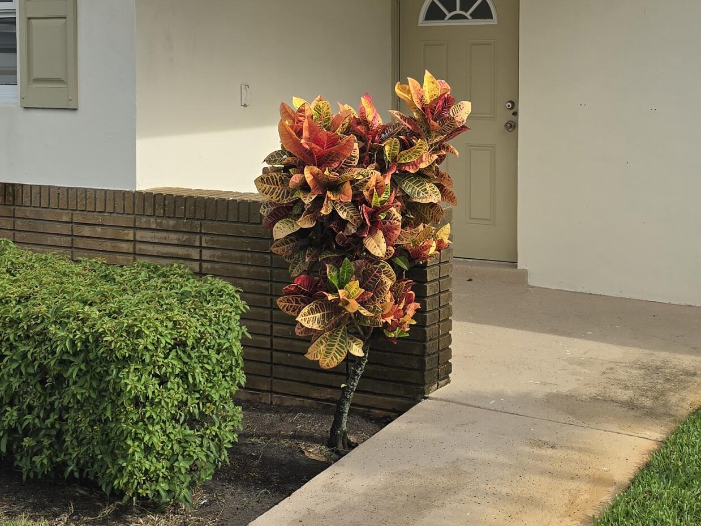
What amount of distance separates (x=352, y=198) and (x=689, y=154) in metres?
3.65

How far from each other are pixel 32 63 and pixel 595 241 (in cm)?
413

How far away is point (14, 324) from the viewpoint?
4.48 metres

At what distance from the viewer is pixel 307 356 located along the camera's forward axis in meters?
5.24

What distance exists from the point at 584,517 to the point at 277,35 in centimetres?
447

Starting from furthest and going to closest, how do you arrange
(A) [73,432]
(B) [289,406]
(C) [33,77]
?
(C) [33,77], (B) [289,406], (A) [73,432]

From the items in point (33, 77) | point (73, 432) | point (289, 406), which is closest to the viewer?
point (73, 432)

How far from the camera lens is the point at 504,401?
17.7 ft

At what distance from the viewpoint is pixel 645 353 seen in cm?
624

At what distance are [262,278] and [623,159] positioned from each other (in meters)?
3.19

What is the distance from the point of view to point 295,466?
4.94 meters

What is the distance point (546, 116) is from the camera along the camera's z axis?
790 centimetres

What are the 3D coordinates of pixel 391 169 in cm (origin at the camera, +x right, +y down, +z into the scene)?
(19, -42, 470)

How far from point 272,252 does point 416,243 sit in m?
0.67

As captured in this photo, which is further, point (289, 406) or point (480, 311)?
point (480, 311)

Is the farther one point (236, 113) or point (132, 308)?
point (236, 113)

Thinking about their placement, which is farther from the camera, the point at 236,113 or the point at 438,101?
the point at 236,113

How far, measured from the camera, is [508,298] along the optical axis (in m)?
7.73

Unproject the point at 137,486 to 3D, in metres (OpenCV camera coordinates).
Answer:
(-0.80, 0.83, 4.25)

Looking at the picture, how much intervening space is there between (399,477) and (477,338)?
85.0 inches

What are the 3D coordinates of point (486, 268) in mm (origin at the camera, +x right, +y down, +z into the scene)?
(1107, 36, 8535)

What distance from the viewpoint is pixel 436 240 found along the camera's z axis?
4920 mm

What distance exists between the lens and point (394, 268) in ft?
16.1
